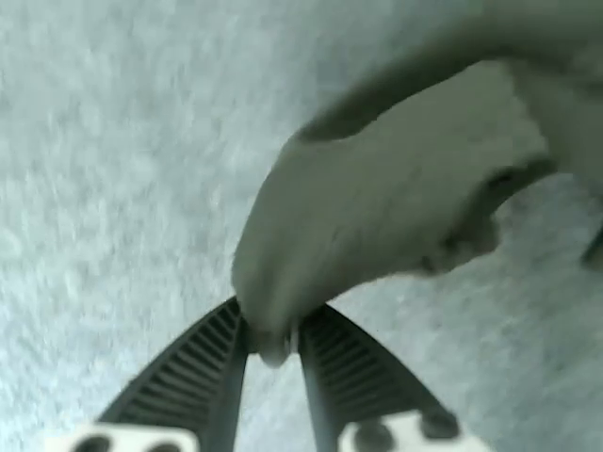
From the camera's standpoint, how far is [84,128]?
0.222 metres

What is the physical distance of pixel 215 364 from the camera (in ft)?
0.314

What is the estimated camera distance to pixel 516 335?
22.6cm

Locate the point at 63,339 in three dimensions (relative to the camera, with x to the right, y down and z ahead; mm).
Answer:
(-138, 66, 250)

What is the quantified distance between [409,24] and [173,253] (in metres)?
0.165

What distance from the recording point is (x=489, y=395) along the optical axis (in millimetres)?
235

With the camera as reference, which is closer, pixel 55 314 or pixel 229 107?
pixel 229 107

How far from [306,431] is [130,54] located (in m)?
0.226

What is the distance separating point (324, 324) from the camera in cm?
11.4

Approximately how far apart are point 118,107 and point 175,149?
3.6 centimetres

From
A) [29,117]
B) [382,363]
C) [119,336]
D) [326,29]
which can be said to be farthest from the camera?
[119,336]

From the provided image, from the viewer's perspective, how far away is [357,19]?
0.201 m

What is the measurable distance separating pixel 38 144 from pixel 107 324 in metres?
0.105

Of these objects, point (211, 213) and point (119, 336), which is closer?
point (211, 213)

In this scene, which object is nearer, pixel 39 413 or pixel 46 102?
pixel 46 102

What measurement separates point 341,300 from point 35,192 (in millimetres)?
176

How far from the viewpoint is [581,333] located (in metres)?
0.223

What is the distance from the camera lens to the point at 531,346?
22.7 cm

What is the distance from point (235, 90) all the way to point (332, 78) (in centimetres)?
4.8

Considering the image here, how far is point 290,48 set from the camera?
206 millimetres

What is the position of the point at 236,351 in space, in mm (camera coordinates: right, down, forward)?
(-15, 30, 104)

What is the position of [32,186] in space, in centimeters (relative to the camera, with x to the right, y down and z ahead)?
(-14.5, -2.2, 23.1)

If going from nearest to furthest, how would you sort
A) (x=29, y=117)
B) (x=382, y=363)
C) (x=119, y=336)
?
(x=382, y=363) < (x=29, y=117) < (x=119, y=336)
